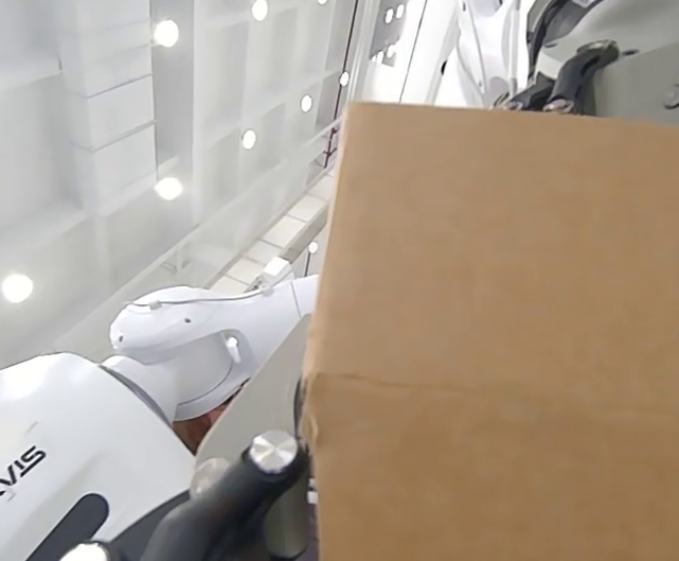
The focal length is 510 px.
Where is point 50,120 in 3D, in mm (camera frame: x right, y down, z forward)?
(-2308, -1270, 4051)

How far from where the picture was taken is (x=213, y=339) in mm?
551

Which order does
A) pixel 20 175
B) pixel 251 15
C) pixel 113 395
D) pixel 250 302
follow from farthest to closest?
1. pixel 251 15
2. pixel 20 175
3. pixel 250 302
4. pixel 113 395

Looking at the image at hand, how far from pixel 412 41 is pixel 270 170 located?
252.2 centimetres

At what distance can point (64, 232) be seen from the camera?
4346mm

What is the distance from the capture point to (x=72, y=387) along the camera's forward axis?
0.404 meters

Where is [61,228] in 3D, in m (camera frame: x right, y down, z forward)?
(-2.366, -0.442, 4.304)

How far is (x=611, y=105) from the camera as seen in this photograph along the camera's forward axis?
0.173 metres

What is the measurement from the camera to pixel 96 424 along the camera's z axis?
1.245 ft

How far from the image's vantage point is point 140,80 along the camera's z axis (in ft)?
14.865

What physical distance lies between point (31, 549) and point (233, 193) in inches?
231.72

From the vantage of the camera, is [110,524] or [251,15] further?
[251,15]

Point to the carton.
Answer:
(589,431)

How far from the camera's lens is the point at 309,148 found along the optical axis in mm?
6817

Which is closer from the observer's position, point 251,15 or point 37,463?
point 37,463

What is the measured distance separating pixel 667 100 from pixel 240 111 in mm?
5877

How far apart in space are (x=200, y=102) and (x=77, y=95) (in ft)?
4.098

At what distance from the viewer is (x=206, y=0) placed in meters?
4.775
